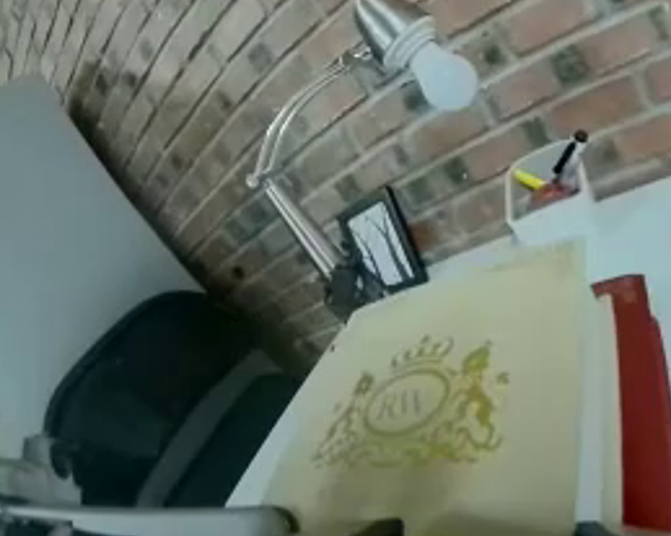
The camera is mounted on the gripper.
<question>Distance of the spot at <566, 350> from the lens? Measure in cm. Just the number.</question>
<answer>9.9</answer>
<question>Distance of the cream book at pixel <449, 413> from the lens? Measure in cm. Just the number.</question>
<answer>11.3</answer>
<question>Distance of the red book at pixel <646, 418> from the lens? Measure in cm. Just the number.</question>
<answer>11.9</answer>
<question>Distance of the spot at <174, 345> from the lens? Measure in cm. Just the number.</question>
<answer>68.9</answer>
<question>Distance of the spot at <384, 265> from the lens? Measure in cm. Just the number.</question>
<answer>59.8</answer>
<question>Distance of the spot at <283, 392> from the lens? Measure in cm. Just the number.</question>
<answer>78.6</answer>
<question>Could you estimate how far the spot at <498, 283> is from the camera? Measure in cm. Just the number.</question>
<answer>13.6</answer>
<question>Which one is closer up, the spot at <540, 495> or the spot at <459, 205>?</question>
<answer>spot at <540, 495></answer>
